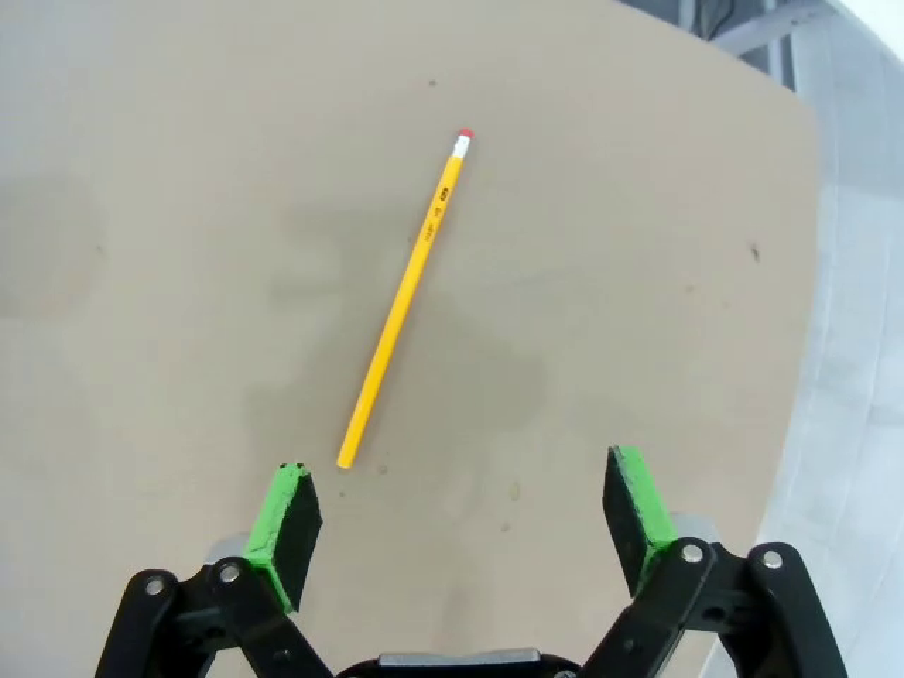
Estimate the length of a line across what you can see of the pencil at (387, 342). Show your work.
Actual size ≈ 19.0 cm
Endpoints: (342, 467), (466, 129)
Apparent size = sqrt((466 - 342)^2 + (467 - 129)^2) = 360 px
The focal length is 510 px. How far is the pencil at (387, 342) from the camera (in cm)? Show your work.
Distance from the camera = focal length * actual size / apparent size = 510 * 19.0 / 360 = 26.9 cm
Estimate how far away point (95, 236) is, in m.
0.22
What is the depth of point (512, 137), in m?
0.26
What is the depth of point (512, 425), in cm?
28.3
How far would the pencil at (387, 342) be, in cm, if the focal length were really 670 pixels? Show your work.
Distance from the camera = focal length * actual size / apparent size = 670 * 19.0 / 360 = 35.4 cm
